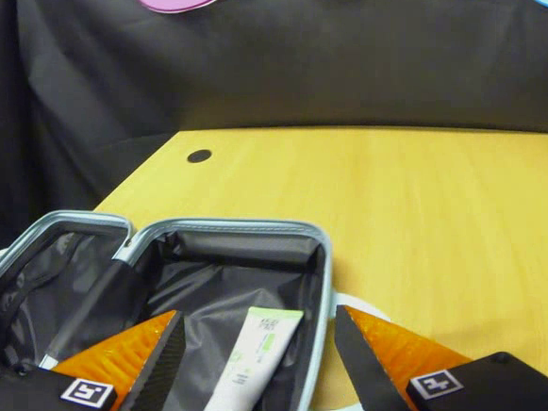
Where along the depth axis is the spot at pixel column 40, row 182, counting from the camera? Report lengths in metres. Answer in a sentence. The z-distance from the camera to the spot at pixel column 40, row 182 is 0.718 m.
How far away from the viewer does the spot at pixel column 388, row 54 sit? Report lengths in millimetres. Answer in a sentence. The distance from the camera to the spot at pixel column 388, row 54 is 498 mm.
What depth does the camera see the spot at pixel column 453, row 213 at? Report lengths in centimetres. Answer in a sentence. The spot at pixel column 453, row 213 has a depth from the camera of 40.9 cm.
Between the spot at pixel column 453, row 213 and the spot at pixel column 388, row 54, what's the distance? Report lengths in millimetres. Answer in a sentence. The real-world distance between the spot at pixel column 453, row 213 and the spot at pixel column 388, row 54 is approximately 368 mm.
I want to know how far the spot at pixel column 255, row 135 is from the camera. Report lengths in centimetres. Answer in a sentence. From where the picture was taken, the spot at pixel column 255, row 135 is about 69.8 cm away.
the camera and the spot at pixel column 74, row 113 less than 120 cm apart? yes
